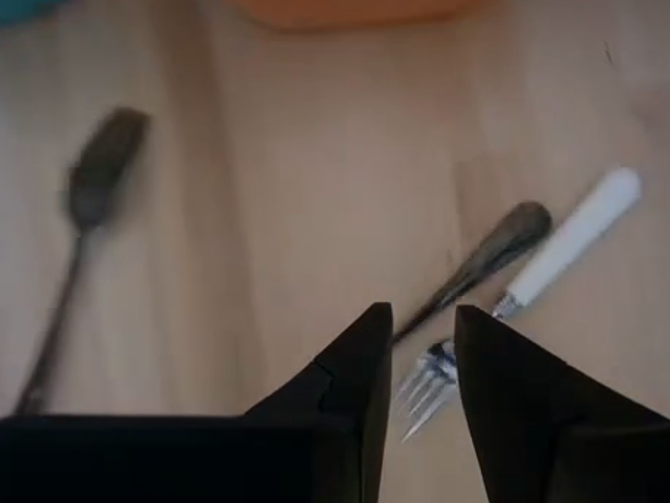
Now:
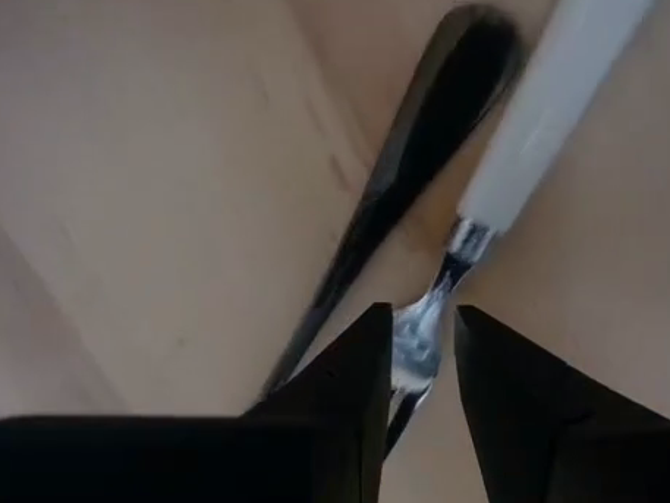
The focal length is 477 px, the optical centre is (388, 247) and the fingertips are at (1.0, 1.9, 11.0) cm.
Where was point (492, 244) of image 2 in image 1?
[516, 309]
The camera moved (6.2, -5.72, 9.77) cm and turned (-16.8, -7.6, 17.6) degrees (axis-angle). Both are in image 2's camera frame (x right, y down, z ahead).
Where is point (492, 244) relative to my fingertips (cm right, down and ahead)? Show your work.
In image 1: (516, 309)
Lens distortion: small
Corrected for the turn = (516, 309) rotated by (16.8, 7.6, -17.6) degrees = (581, 115)
Parallax in y = 115 - 244 = -129 px
Pixels from centre = 115 - 247 = -132 px
Depth = (focal length × move down - pixels from centre × move ahead) / parallax = (477 × (-5.72) - (-132) × 9.77) / (-129) = (-2728.44 - (-1289.64)) / (-129) = -1438.8 / (-129) = 11.2 cm
Right of the camera = (x - centre x) × depth / focal length = (492 - 388) × 11.2 / 477 = 2.4 cm
Down from the camera = (y - centre y) × depth / focal length = (244 - 247) × 11.2 / 477 = -0.1 cm
From the fingertips = (right, down, depth) - fingertips = (2.4, -0.1, 11.2) - (1.0, 1.9, 11.0) = (1.4, -2.0, 0.2) cm
Between the fingers? maybe
